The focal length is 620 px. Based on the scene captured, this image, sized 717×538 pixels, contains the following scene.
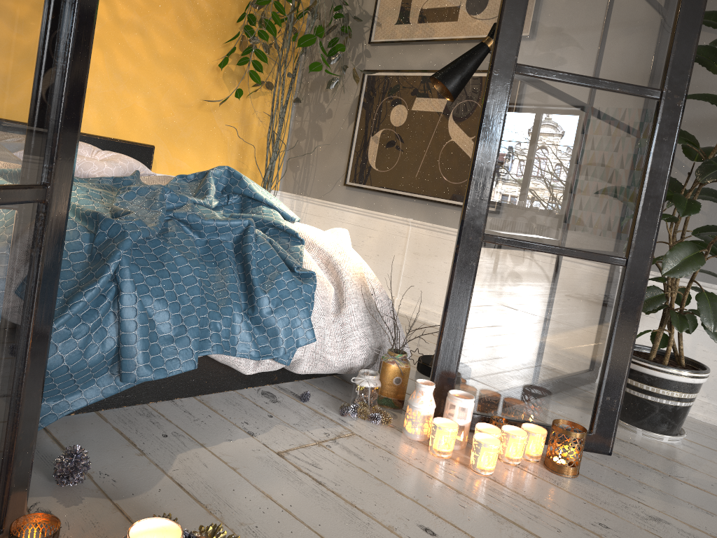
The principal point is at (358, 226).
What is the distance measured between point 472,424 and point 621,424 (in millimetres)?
747

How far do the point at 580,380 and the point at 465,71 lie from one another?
129 cm

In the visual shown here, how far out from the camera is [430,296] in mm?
3794

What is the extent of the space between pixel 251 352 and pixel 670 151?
1.49 metres

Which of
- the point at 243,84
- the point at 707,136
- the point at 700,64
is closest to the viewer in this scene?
the point at 700,64

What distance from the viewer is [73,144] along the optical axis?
1.07 m

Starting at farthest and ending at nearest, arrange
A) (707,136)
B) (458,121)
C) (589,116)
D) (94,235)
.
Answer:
(458,121)
(707,136)
(589,116)
(94,235)

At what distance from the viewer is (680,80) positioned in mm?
1989

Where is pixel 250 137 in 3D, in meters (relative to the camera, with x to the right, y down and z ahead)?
(-0.80, -0.65, 4.56)

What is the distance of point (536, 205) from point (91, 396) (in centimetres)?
144

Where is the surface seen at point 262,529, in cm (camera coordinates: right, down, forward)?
(-20, 65, 133)

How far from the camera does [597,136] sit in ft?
6.60

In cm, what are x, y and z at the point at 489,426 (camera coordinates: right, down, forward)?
(41, 62, 193)

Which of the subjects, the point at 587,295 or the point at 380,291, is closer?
the point at 587,295

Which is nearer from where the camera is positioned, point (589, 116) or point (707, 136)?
point (589, 116)

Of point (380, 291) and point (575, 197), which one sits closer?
point (575, 197)

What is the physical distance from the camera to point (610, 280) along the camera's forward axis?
2046 mm

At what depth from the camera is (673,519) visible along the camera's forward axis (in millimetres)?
1718

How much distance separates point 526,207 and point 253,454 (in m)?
1.13

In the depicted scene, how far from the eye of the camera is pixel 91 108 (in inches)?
146

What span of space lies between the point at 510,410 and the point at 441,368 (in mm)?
279

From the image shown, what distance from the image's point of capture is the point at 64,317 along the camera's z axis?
148 centimetres

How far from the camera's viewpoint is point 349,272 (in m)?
2.34
